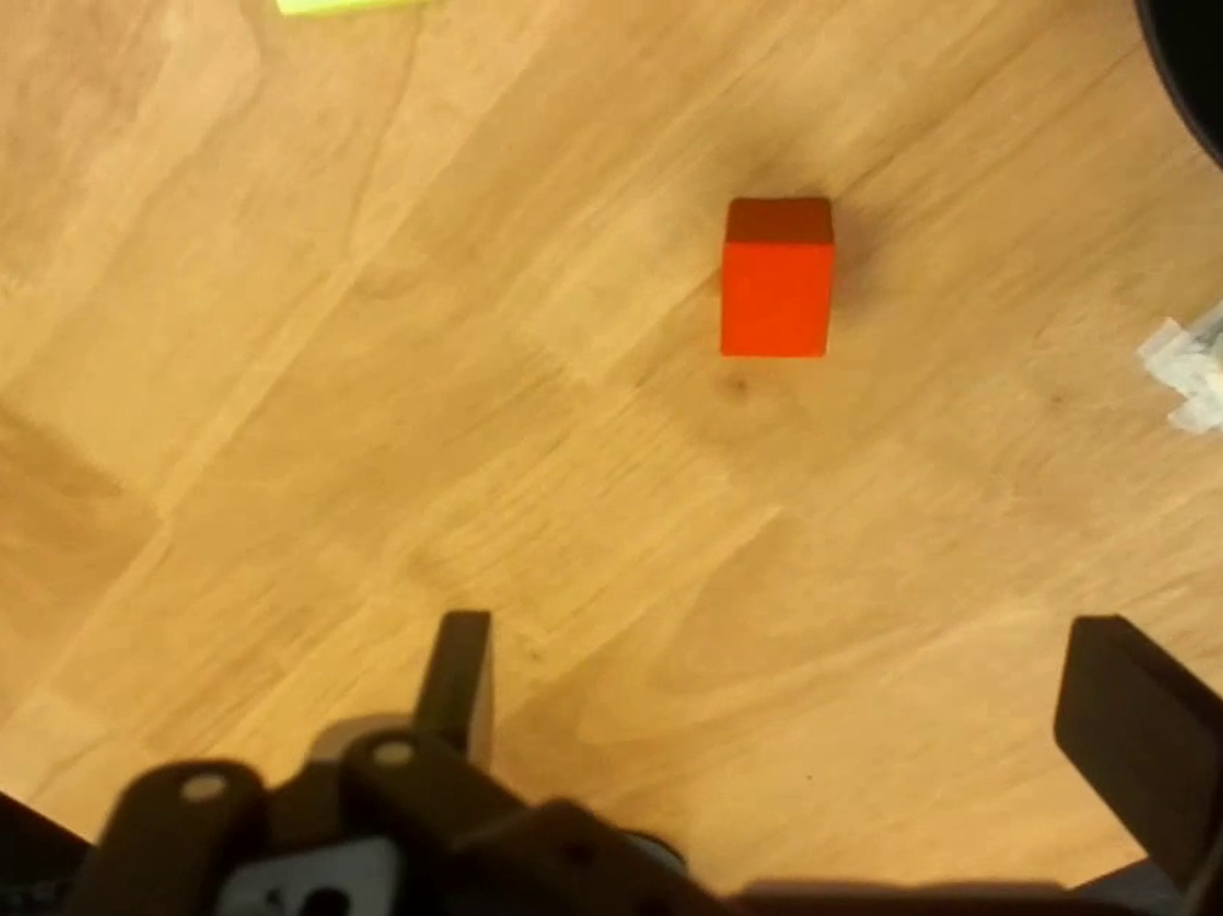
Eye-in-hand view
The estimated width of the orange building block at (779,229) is 2.8cm.
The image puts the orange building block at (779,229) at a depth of 27.8cm.
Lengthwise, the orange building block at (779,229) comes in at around 4.2cm.
